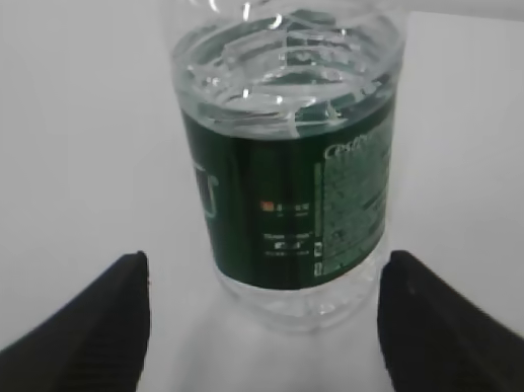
In the camera's picture, would you move the gripper up or down to point at the bottle seen at (x=288, y=173)?
Answer: Up
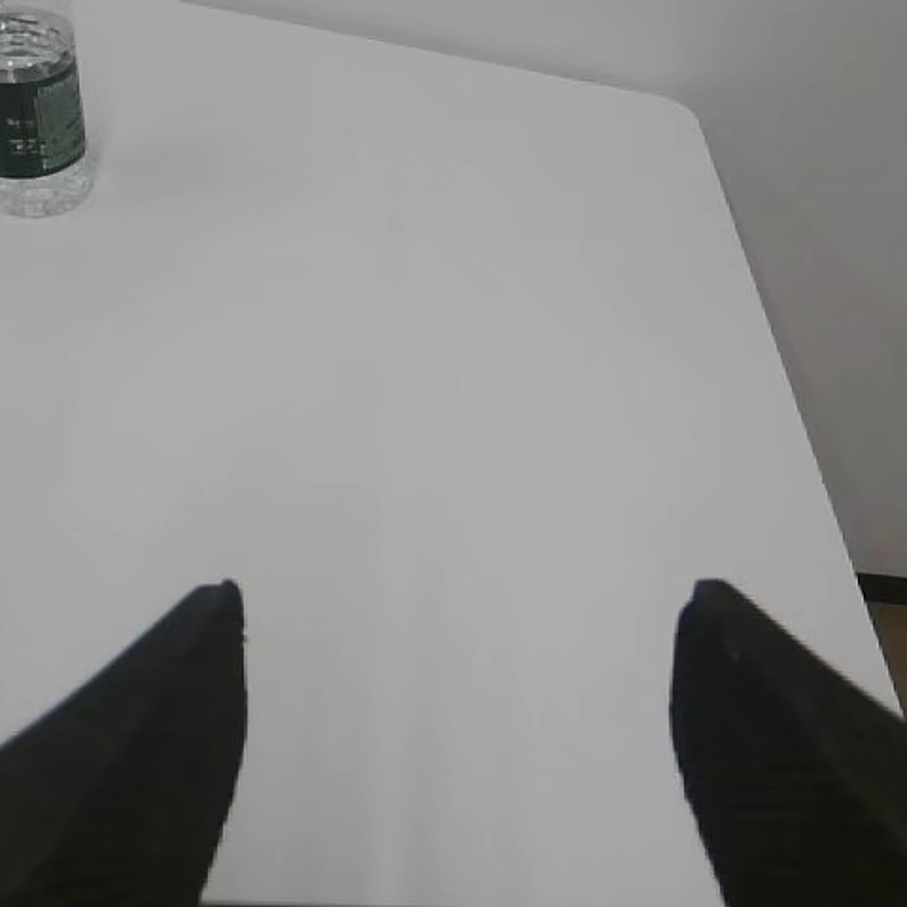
In the camera's picture, would you move the gripper up or down to point at the bottle?
Answer: Up
